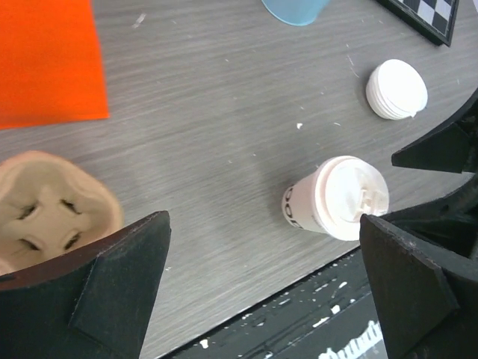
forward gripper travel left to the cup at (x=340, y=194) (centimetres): 11.6
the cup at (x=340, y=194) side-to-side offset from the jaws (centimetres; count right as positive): 7.4
